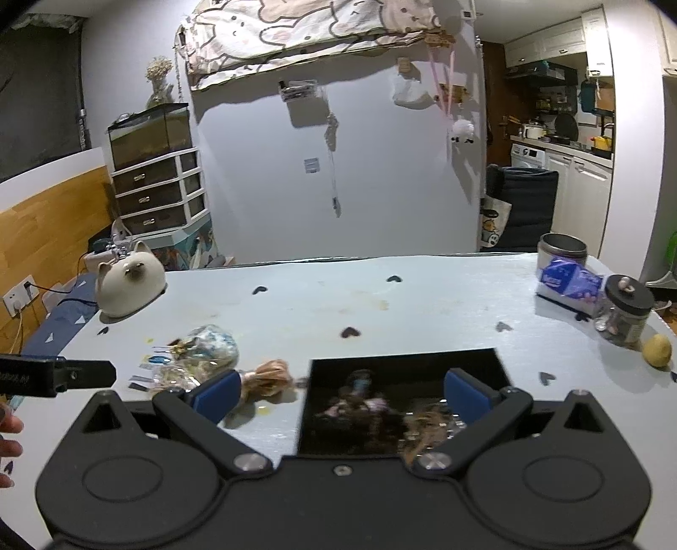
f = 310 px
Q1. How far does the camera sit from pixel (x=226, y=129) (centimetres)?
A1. Its depth is about 106.4 cm.

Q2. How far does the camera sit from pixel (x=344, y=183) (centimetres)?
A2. Its depth is about 116.9 cm.

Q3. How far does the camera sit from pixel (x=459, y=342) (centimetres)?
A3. Its depth is about 41.7 cm.

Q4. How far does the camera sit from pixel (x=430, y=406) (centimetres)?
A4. Its depth is about 31.2 cm.

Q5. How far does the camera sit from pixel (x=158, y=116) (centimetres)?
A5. Its depth is about 85.9 cm.

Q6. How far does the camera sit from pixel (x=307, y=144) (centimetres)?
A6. Its depth is about 109.6 cm.

